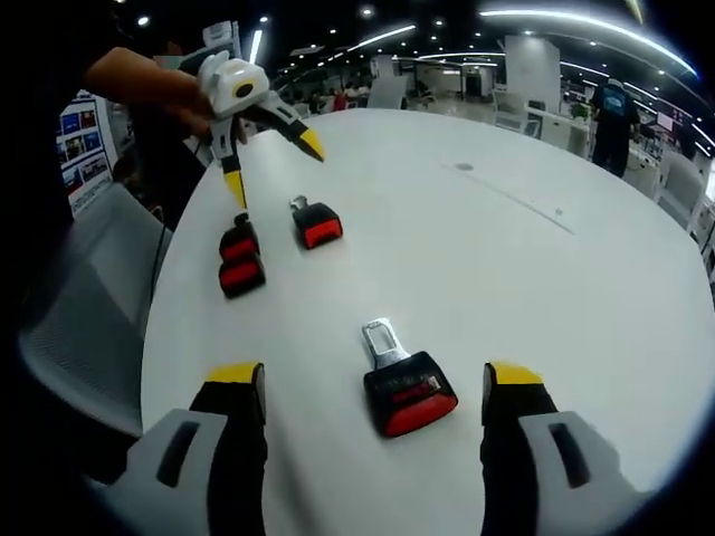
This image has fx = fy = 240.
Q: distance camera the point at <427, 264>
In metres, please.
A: about 0.236 m
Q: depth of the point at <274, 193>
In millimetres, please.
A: about 439 mm
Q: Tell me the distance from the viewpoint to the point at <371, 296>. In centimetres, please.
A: about 21.5 cm
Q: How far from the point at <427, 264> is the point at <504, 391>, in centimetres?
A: about 17.9 cm
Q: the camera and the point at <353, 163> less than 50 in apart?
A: yes
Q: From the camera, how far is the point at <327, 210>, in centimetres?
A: about 28.3 cm
